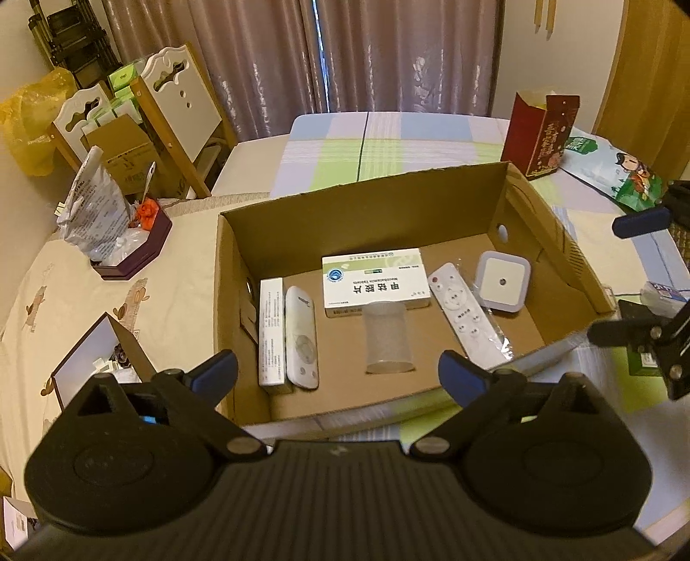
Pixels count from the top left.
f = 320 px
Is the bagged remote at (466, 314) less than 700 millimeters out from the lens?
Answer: Yes.
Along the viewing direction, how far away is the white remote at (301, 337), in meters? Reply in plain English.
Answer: In camera coordinates, the white remote at (301, 337) has a depth of 0.333 meters.
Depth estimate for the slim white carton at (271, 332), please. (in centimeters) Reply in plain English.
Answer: From the viewpoint of this photo, the slim white carton at (271, 332) is 32.7 centimeters away.
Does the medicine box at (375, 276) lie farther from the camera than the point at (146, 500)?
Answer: Yes.
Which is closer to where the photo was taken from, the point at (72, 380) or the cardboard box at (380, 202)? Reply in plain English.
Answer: Comparing the point at (72, 380) and the cardboard box at (380, 202), the smaller distance from the camera belongs to the cardboard box at (380, 202).
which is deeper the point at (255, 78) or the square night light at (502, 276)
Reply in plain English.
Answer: Comparing the square night light at (502, 276) and the point at (255, 78), the more distant object is the point at (255, 78).
